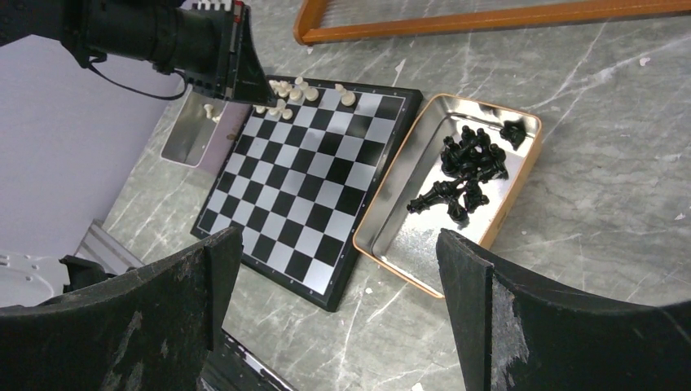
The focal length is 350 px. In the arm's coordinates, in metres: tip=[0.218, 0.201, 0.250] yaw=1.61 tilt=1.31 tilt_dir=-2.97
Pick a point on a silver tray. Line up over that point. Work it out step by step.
Silver tray: pixel (394, 238)
Going straight down, the gripper lands at: (458, 300)
Offset right in the picture ≈ -0.062 m
Offset up in the picture ≈ 0.072 m
Picture right, in the arm's axes = (cos(yaw), sin(yaw)) = (cos(1.61), sin(1.61)) = (-0.039, 0.999)
Picture up, in the arm's axes = (-sin(yaw), cos(yaw)) = (-0.999, -0.039)
Move = offset right * picture right + offset up * picture up = -0.062 * (-0.039, 0.999) + 0.072 * (-0.999, -0.039) = (-0.070, -0.065) m
New position = tip + move = (0.218, 0.201) + (-0.070, -0.065) = (0.148, 0.136) m
Length of the move = sqrt((-0.070)^2 + (-0.065)^2) = 0.096 m
Lined up to begin with (within 0.02 m)? 0.096 >= 0.02, so no
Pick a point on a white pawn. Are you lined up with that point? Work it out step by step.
White pawn: pixel (346, 94)
Going straight down, the gripper lands at: (458, 300)
Offset right in the picture ≈ -0.108 m
Offset up in the picture ≈ 0.268 m
Picture right, in the arm's axes = (cos(yaw), sin(yaw)) = (cos(1.61), sin(1.61)) = (-0.039, 0.999)
Picture up, in the arm's axes = (-sin(yaw), cos(yaw)) = (-0.999, -0.039)
Move = offset right * picture right + offset up * picture up = -0.108 * (-0.039, 0.999) + 0.268 * (-0.999, -0.039) = (-0.264, -0.118) m
New position = tip + move = (0.218, 0.201) + (-0.264, -0.118) = (-0.046, 0.083) m
Length of the move = sqrt((-0.264)^2 + (-0.118)^2) = 0.289 m
Lined up (within 0.02 m)? 0.289 >= 0.02, so no
